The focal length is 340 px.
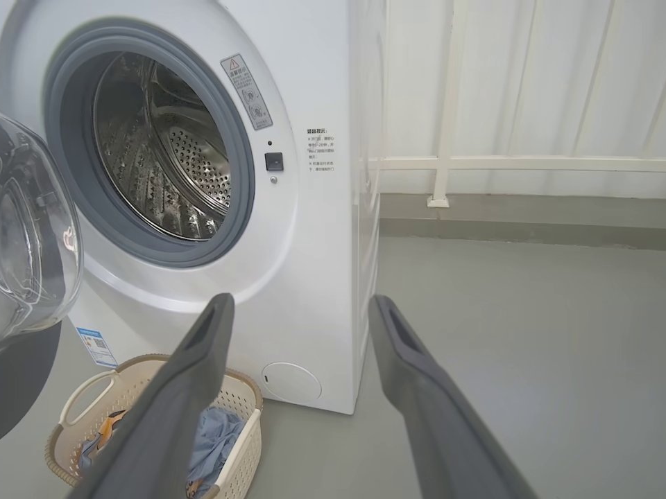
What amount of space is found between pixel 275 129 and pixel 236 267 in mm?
215

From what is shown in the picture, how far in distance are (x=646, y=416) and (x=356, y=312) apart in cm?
55.1

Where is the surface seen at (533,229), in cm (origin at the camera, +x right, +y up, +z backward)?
(62.4, 6.3, -117.0)

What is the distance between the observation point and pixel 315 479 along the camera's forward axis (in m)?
0.519

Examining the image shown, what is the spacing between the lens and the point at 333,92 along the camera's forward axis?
362 millimetres

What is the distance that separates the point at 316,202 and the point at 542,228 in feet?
3.295

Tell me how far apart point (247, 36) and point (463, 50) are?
978 mm

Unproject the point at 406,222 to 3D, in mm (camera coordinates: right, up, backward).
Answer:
(248, 96, -1247)

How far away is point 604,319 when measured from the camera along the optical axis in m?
0.851

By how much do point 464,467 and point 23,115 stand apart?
675 millimetres

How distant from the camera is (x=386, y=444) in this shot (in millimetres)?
576

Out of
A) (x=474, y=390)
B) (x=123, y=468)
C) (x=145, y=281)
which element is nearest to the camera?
(x=123, y=468)

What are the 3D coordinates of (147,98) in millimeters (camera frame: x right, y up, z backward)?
(-423, 345, -752)

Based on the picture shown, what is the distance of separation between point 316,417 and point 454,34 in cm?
109.6

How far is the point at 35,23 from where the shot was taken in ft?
1.315

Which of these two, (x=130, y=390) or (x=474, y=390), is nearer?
(x=130, y=390)

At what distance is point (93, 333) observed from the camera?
0.654 meters

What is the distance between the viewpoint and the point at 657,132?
1.084 meters

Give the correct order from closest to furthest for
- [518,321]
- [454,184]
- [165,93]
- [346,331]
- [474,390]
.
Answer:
[346,331] → [474,390] → [165,93] → [518,321] → [454,184]

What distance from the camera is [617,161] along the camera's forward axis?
114.7cm

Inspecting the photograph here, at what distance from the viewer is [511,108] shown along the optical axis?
46.01 inches

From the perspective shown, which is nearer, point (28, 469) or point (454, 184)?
point (28, 469)

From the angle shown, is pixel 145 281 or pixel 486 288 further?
pixel 486 288
